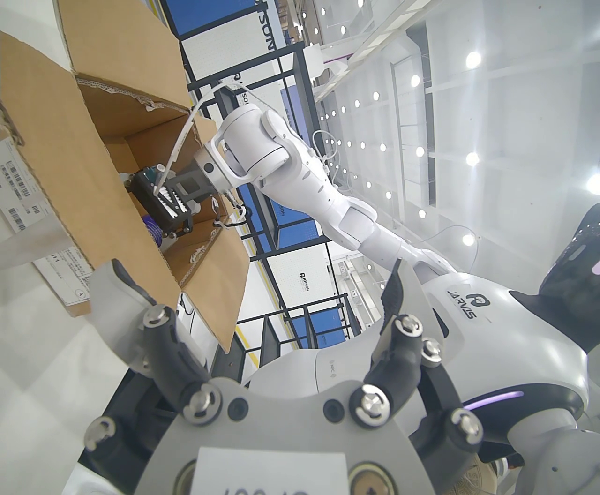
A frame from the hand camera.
(1) For this image, determine the depth of the cardboard box at 70,154. In mm, please.
Solution: Approximately 141 millimetres.
(2) the depth at the surface at 396,37 (mm)?
Solution: Approximately 4234 millimetres.
(3) How long would a straight line from the cardboard box at 70,154 to the surface at 498,131 be (mm)?
Solution: Approximately 5643 millimetres.
(4) Measure the surface at 396,37 to the surface at 461,314, straight line. In mm, please.
Solution: Approximately 6206 millimetres.
(5) i need the depth for the surface at 461,314
In mm, please.
Solution: Approximately 358 millimetres.
